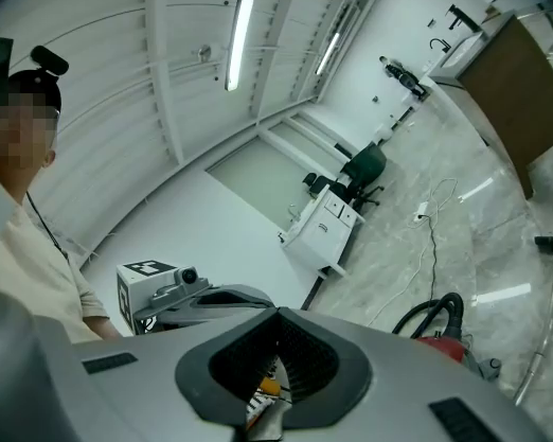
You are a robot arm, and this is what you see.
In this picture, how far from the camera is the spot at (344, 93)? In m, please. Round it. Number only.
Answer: 4.0
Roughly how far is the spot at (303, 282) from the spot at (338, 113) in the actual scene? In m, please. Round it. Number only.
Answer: 5.3
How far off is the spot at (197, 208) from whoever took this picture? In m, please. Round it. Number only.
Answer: 2.2
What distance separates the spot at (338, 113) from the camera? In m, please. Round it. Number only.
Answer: 4.6
